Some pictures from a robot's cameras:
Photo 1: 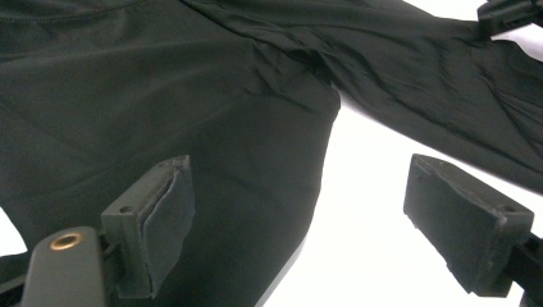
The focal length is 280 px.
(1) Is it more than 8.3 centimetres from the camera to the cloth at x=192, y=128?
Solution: yes
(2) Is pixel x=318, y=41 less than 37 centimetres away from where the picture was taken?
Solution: yes
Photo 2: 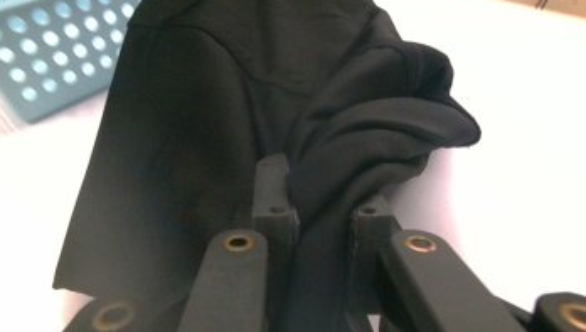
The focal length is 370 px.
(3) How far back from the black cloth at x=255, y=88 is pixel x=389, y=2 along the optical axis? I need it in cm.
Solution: about 22.1 centimetres
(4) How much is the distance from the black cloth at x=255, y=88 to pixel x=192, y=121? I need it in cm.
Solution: about 3.3 centimetres
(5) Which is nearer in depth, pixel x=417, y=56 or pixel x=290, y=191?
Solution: pixel x=290, y=191
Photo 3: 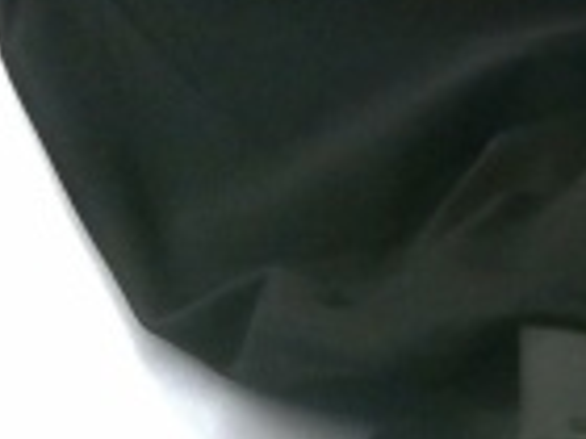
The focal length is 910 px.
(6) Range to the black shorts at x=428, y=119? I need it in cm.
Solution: about 20.2 centimetres
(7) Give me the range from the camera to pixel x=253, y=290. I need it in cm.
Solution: about 17.2 centimetres
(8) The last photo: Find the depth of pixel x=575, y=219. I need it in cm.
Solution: about 13.7 centimetres
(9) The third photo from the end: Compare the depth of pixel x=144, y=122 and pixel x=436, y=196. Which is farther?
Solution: pixel x=144, y=122
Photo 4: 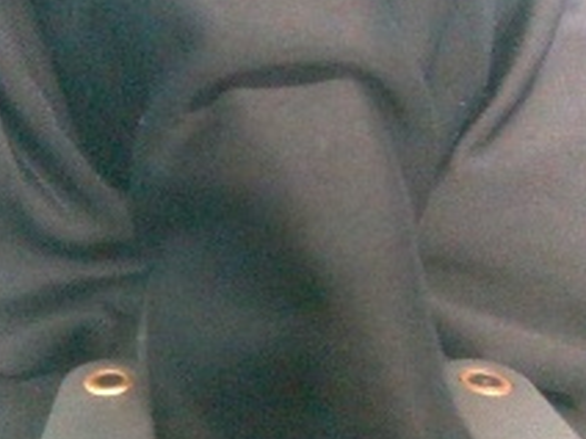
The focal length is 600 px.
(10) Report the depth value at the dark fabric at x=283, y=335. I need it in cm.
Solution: about 6.5 centimetres
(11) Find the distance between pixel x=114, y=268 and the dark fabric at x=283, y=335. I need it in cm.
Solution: about 4.0 centimetres
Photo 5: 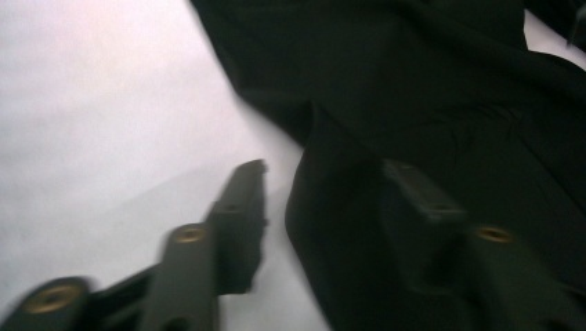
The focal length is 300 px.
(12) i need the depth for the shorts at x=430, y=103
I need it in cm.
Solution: about 15.9 centimetres
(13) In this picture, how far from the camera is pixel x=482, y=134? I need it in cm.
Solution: about 15.8 centimetres
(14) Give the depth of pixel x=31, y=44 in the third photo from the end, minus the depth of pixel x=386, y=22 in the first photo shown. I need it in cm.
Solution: -6.1 centimetres
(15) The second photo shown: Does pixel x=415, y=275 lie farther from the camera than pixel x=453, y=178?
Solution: no
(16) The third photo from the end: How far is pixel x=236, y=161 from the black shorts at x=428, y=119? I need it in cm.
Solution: about 4.2 centimetres
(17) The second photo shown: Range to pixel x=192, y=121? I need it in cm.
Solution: about 16.7 centimetres
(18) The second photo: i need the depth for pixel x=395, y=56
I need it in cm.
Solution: about 13.1 centimetres
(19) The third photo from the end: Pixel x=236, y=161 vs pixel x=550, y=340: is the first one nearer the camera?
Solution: no
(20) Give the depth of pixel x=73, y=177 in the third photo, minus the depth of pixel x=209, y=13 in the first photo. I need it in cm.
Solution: -3.4 centimetres
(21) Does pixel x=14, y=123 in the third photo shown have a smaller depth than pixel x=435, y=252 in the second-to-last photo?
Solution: no
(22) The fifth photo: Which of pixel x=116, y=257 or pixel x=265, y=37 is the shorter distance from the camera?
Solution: pixel x=116, y=257
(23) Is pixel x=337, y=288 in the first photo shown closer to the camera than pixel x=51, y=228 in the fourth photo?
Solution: no
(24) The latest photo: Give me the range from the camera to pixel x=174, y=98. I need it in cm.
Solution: about 13.6 centimetres
